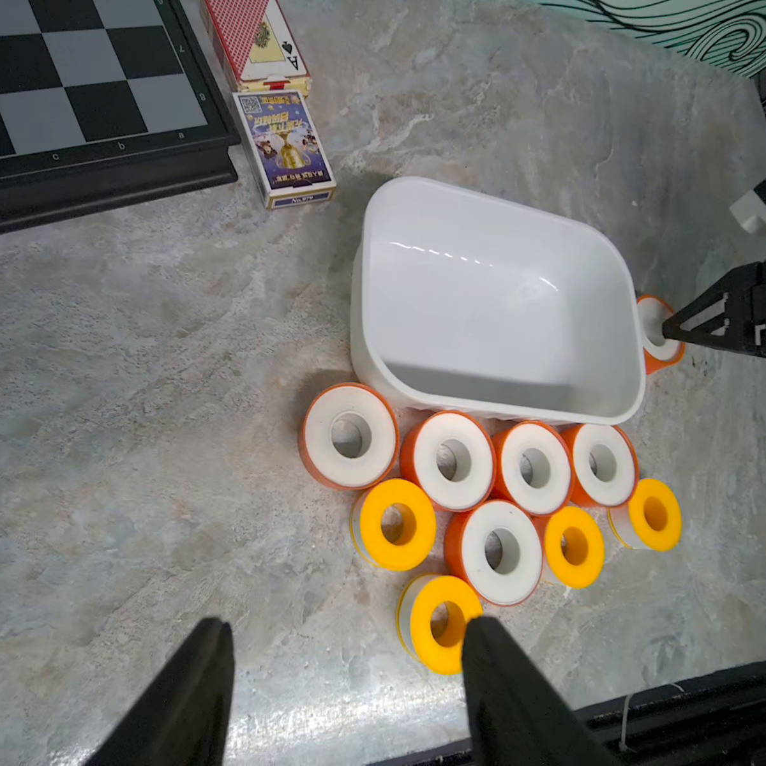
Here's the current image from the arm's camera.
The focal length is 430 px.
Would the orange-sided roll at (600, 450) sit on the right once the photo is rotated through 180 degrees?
No.

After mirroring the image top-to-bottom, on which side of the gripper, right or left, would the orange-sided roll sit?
Right.

